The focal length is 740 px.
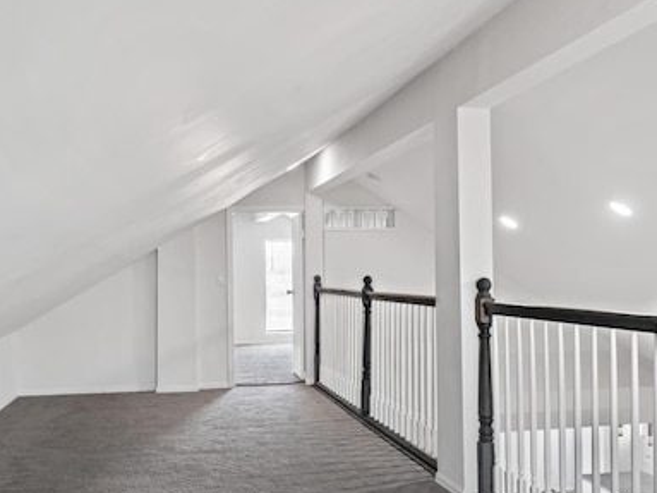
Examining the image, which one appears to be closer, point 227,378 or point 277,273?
point 227,378

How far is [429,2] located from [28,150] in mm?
1351

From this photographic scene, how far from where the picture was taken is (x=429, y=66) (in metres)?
3.69

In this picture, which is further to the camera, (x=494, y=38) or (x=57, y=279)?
(x=57, y=279)

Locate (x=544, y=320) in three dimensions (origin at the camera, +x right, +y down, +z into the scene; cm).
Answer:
(84, 29, 280)

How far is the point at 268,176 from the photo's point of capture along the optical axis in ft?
18.7

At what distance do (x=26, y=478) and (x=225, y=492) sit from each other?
3.71ft

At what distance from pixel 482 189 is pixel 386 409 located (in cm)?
194

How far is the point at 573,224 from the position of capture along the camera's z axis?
490 cm

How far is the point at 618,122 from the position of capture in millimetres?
3654

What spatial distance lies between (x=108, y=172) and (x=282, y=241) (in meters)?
9.89

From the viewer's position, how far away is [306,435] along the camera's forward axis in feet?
15.3

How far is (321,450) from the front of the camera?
4226 mm

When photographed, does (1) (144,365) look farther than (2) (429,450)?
Yes

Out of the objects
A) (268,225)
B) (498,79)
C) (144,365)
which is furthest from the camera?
(268,225)

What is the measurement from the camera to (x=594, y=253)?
4.98 metres

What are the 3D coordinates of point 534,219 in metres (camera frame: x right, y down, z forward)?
(1.50, -0.20, 5.31)

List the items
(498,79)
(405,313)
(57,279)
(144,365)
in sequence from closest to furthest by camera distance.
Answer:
(498,79)
(57,279)
(405,313)
(144,365)

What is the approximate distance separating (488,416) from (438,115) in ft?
4.86

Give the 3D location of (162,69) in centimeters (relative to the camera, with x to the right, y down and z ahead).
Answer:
(-25, -26, 114)

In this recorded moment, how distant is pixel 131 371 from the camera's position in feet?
22.3

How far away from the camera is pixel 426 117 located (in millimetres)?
3837

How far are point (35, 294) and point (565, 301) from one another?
13.6 feet
